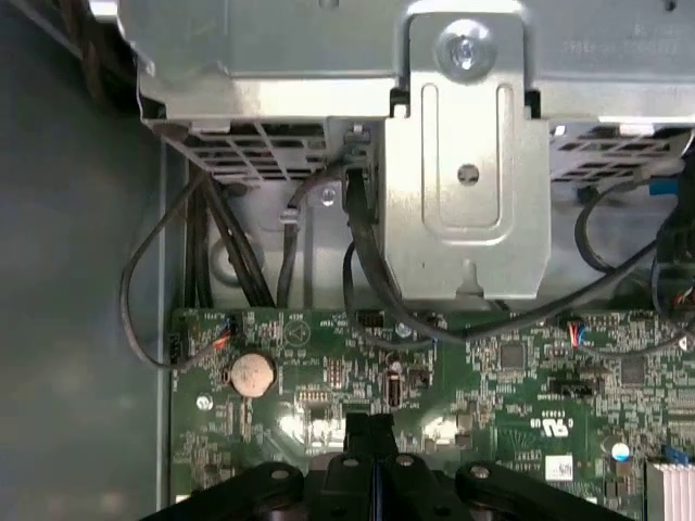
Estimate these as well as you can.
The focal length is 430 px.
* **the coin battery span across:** 0.020 meters.
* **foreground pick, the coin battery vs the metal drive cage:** The metal drive cage.
